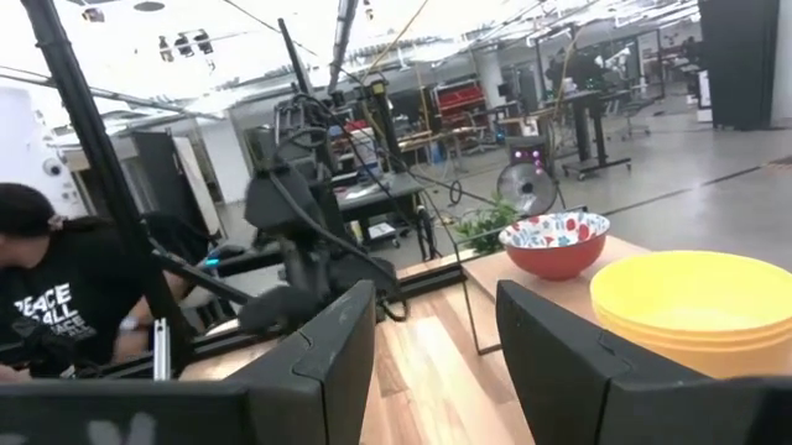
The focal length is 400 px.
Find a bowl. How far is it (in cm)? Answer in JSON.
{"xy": [557, 254], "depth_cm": 40.5}
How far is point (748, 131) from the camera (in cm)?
489.7
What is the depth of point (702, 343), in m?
0.23
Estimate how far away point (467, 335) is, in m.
0.66
